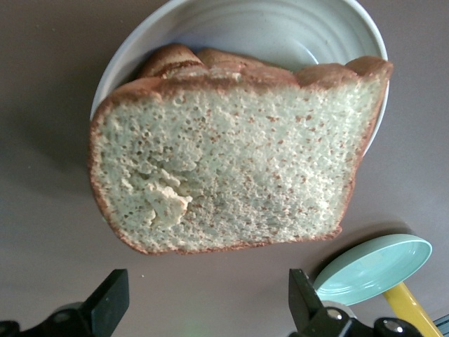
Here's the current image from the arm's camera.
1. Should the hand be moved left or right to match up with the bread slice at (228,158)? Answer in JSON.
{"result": "right"}
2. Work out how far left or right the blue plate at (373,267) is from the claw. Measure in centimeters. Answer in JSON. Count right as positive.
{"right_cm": 26}
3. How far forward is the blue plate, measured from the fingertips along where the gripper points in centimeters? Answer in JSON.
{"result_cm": 29}
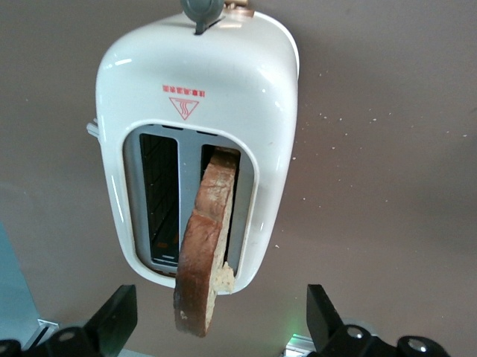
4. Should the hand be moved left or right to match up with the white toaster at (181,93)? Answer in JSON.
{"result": "left"}
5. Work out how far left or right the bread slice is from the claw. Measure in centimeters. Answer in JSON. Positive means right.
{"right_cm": -1}
